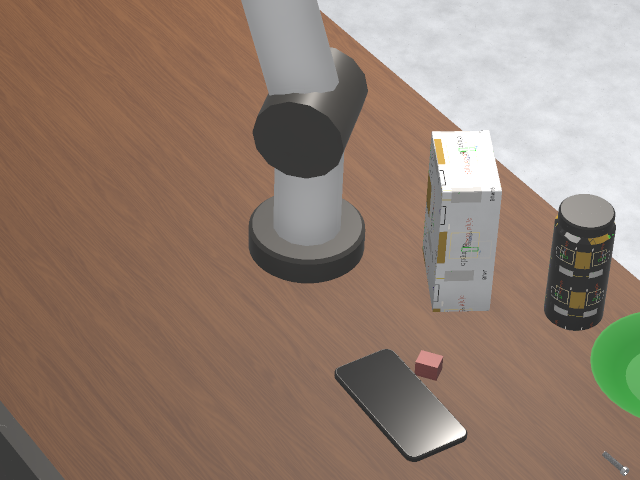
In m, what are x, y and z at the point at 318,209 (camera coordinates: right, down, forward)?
(-0.002, -0.033, 2.462)

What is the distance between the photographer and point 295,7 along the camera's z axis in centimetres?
230.8

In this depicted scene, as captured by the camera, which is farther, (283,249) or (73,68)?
(73,68)

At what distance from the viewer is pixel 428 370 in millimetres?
2379

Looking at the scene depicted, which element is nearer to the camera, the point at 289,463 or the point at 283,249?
the point at 289,463

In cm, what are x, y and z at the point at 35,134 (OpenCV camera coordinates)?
(-34.0, -12.6, 269.0)

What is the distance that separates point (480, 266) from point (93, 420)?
1.471 ft

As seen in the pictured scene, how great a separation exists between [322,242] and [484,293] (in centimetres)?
18.9

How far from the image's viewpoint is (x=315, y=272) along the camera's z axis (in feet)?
8.148

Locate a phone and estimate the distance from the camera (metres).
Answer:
(400,405), 2.343 metres

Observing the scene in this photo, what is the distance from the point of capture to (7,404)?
7.670ft

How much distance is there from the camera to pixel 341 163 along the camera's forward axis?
244.9 centimetres

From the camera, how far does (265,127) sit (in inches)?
93.75

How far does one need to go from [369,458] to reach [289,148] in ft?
1.128

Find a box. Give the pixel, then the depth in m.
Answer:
(461, 220), 2.385 m

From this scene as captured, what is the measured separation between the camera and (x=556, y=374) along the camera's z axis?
7.867 ft

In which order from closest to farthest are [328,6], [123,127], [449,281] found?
[449,281], [123,127], [328,6]

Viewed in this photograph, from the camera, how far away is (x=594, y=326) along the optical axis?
2458 mm

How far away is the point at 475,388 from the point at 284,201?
29.8 centimetres
